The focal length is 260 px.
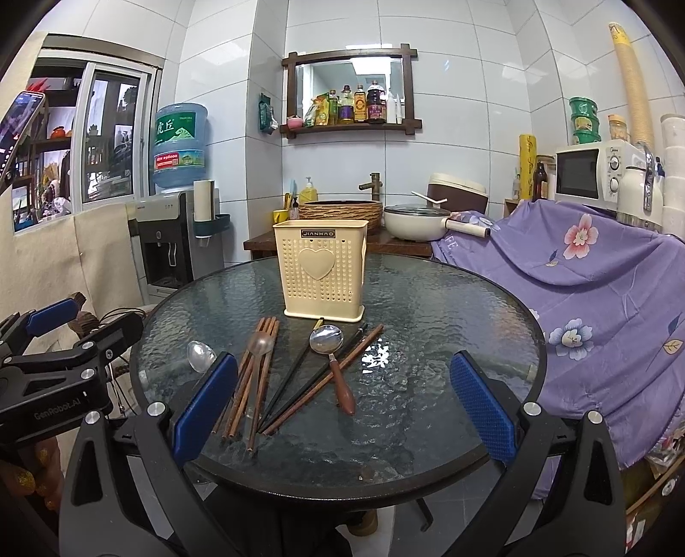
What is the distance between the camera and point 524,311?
430 millimetres

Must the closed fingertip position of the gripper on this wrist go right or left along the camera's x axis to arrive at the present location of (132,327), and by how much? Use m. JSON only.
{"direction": "left", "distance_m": 0.126}

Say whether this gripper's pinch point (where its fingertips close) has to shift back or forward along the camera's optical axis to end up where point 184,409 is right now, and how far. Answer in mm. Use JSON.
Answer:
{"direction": "back", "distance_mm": 62}

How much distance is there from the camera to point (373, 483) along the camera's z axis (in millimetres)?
164

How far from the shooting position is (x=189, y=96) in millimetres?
981

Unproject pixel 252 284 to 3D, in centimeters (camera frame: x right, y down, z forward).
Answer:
(-21.2, 2.0, 60.2)

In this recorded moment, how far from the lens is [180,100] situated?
0.996 meters

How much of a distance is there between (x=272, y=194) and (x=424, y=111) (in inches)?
37.80

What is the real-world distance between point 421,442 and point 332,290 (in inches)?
10.54

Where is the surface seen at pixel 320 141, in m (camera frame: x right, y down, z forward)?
(-0.122, -0.760, 1.350)

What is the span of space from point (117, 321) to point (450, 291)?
577 millimetres

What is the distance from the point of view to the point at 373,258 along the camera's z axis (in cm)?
79.9

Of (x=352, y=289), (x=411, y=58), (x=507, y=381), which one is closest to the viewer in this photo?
(x=507, y=381)

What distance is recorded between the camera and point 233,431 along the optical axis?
8.06 inches

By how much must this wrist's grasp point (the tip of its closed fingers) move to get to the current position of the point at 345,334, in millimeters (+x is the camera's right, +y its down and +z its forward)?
(4, 52, 265)

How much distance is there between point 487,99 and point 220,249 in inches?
65.84

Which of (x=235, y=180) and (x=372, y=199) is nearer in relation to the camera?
(x=235, y=180)

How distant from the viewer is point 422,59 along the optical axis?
1.070 metres

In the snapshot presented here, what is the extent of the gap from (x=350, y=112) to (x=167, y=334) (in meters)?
1.310

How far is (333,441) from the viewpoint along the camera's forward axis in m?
0.210

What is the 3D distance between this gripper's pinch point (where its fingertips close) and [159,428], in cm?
9.3

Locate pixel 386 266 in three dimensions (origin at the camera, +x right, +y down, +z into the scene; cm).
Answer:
(12.5, -2.8, 73.2)

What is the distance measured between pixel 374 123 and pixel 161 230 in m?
1.136

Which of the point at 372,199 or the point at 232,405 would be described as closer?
the point at 232,405

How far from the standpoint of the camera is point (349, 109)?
3.895 ft

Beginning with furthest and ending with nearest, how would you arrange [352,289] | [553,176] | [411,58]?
1. [411,58]
2. [553,176]
3. [352,289]
